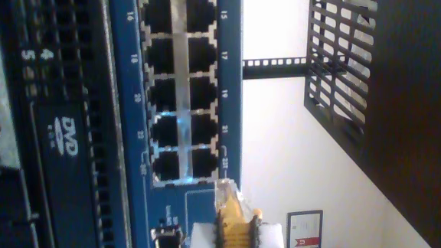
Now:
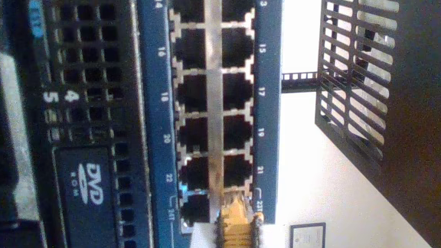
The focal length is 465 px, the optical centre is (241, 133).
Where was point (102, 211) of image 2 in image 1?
[78, 162]
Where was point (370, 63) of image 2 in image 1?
[353, 45]
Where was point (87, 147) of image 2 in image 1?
[62, 102]
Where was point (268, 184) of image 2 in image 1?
[232, 141]
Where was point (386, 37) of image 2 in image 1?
[368, 18]
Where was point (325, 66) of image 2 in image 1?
[314, 49]
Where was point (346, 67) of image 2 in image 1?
[332, 49]
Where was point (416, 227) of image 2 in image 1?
[393, 201]
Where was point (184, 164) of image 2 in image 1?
[155, 122]
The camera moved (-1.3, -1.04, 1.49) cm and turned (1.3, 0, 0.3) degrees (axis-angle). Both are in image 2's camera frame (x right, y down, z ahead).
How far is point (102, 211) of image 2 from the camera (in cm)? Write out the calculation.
Same point in image 1: (78, 162)
Lens distortion: small
With the camera's turn undone = (78, 162) rotated by (-1.3, 0, -0.3) degrees = (78, 173)
Shift in y = 173 − 211 = -38 px
Pixels from centre = 173 − 133 = 40 px
Depth = (focal length × move down − pixels from centre × move ahead) ÷ shift = (465 × (-1.04) − 40 × 1.49) ÷ (-38) = (-483.6 − 59.6) ÷ (-38) = -543.2 ÷ (-38) = 14.3 cm
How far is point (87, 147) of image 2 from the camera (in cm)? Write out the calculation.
Same point in image 1: (62, 102)
Lens distortion: small
With the camera's turn undone = (62, 102) rotated by (-1.3, 0, -0.3) degrees = (62, 114)
Shift in y = 114 − 147 = -33 px
Pixels from centre = 114 − 133 = -19 px
Depth = (focal length × move down − pixels from centre × move ahead) ÷ shift = (465 × (-1.04) − (-19) × 1.49) ÷ (-33) = (-483.6 − (-28.31)) ÷ (-33) = -455.29 ÷ (-33) = 13.8 cm
